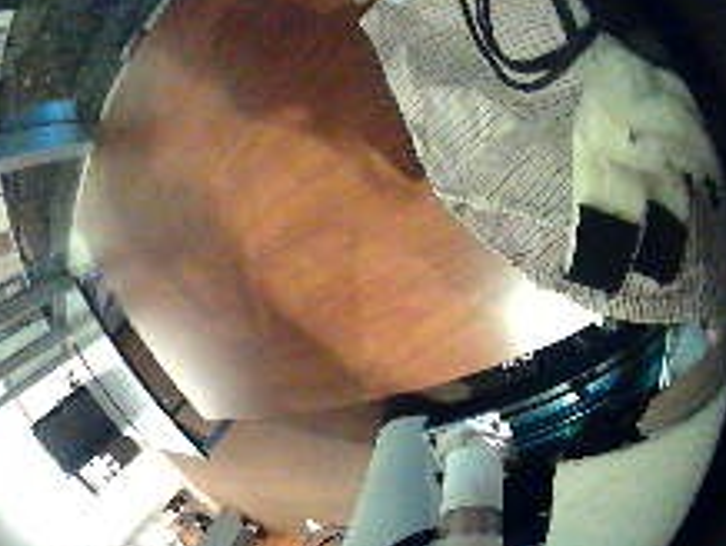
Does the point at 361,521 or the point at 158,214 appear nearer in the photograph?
the point at 158,214

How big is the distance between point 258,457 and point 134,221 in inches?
102.05

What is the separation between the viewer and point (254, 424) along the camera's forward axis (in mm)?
1692

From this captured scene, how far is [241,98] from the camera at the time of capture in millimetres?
207

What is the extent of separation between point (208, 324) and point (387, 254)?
29.0cm

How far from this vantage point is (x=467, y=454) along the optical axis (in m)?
0.325

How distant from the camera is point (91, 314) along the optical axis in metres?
0.486

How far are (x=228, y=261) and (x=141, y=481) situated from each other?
21.155 ft

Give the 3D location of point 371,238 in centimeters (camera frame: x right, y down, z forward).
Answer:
(0.8, -3.3, 23.7)

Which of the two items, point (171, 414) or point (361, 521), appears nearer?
point (171, 414)

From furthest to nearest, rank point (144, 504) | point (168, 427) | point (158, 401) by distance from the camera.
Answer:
1. point (144, 504)
2. point (168, 427)
3. point (158, 401)

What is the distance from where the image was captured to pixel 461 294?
23.7 centimetres

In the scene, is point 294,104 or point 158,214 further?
point 158,214

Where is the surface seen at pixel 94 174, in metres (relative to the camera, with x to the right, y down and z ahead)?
(-0.481, -0.209, 0.277)

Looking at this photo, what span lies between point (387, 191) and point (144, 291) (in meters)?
0.447

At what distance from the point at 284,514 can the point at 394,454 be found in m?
3.243

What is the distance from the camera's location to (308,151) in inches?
8.60

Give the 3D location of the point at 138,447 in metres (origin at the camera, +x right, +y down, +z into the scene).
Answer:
(-4.287, 3.543, 2.868)

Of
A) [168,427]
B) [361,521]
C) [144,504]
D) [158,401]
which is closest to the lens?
[158,401]

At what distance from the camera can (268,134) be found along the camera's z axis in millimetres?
218

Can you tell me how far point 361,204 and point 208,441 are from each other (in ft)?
3.183

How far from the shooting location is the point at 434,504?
65.8 centimetres

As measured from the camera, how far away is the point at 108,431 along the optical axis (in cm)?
230.8
